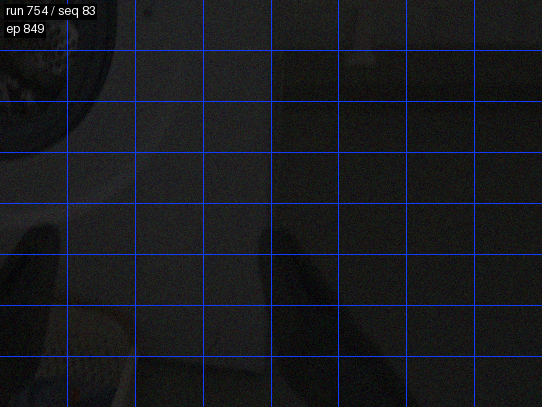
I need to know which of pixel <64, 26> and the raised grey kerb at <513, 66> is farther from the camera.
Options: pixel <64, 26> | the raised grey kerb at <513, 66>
the raised grey kerb at <513, 66>

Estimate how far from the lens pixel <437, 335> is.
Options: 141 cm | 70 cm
70 cm

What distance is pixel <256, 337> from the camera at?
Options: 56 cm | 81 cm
56 cm

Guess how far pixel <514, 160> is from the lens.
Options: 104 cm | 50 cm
104 cm

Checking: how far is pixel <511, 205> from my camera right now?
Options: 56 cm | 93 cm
93 cm

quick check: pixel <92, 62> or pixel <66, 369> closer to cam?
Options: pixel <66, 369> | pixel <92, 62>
pixel <92, 62>

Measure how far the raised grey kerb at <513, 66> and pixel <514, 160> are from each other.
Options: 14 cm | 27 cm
27 cm

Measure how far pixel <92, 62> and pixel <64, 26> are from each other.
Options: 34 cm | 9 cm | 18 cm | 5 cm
34 cm

